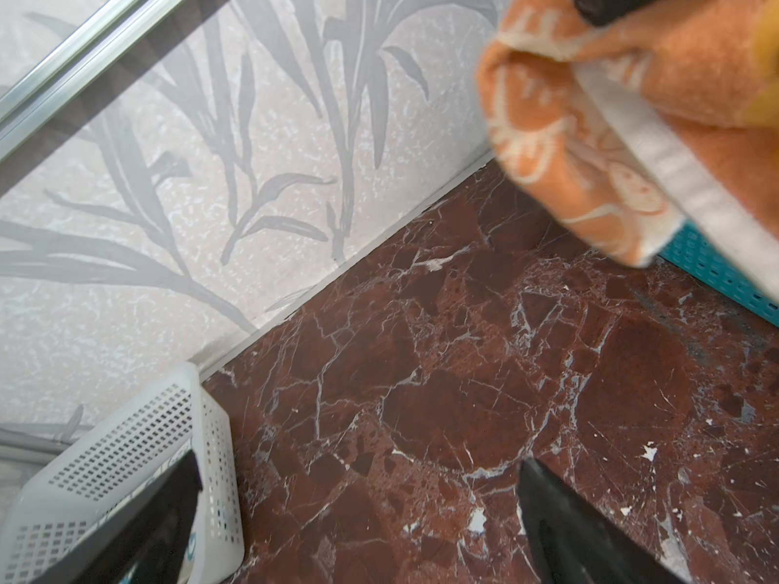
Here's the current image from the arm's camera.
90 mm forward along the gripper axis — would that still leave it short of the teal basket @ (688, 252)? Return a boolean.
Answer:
true
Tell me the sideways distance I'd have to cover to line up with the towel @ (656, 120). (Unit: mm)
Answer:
right 105 mm
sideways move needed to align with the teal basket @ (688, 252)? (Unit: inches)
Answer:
right 12.2 in
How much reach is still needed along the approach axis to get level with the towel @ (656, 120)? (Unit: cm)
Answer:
6.4 cm
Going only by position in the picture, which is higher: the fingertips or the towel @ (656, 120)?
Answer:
the towel @ (656, 120)
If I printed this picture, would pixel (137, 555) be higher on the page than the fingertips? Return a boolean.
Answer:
false
